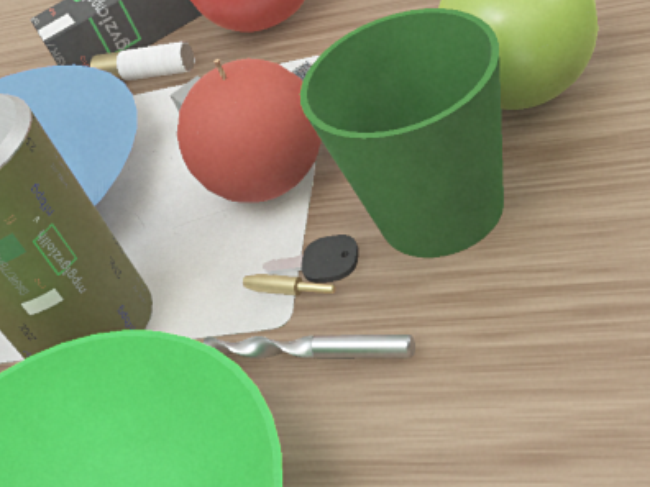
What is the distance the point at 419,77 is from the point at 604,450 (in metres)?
0.18

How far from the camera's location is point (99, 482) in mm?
392

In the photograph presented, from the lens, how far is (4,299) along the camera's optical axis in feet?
1.31

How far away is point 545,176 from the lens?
1.455ft

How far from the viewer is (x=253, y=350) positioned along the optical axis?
1.364ft

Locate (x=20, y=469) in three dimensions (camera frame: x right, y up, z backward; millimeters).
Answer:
(-126, -93, -394)

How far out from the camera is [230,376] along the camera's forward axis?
359 millimetres

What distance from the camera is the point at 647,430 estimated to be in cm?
34.0

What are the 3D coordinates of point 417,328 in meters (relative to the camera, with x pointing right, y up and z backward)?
(0.039, -0.036, -0.404)

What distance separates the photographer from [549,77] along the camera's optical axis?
1.454 feet

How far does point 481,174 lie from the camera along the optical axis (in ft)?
1.31
